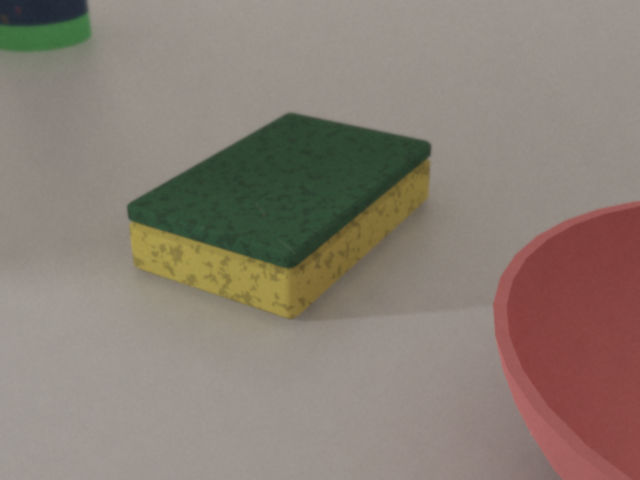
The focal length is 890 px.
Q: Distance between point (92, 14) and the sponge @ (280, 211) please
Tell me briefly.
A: 372 millimetres or so.
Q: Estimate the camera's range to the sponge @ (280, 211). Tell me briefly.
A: Around 281 millimetres.
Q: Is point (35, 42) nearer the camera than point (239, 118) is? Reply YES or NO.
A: NO.
